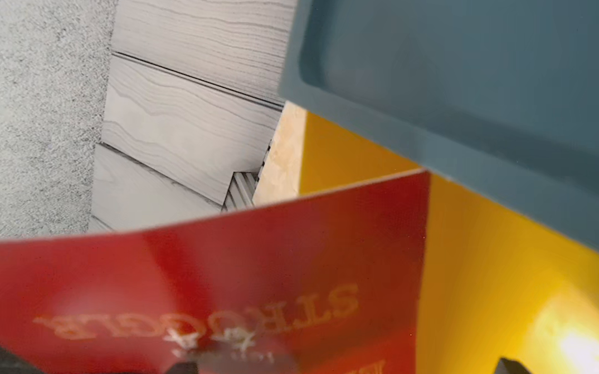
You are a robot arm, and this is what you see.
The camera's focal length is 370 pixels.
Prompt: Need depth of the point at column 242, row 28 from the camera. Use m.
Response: 0.517 metres

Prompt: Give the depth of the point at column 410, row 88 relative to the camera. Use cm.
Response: 7.3 centimetres

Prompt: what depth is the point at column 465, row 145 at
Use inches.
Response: 2.4 inches

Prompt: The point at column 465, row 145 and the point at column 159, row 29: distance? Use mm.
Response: 504 millimetres

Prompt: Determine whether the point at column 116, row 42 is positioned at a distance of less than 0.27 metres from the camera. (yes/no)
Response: no

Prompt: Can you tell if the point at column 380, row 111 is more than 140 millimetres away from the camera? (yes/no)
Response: no

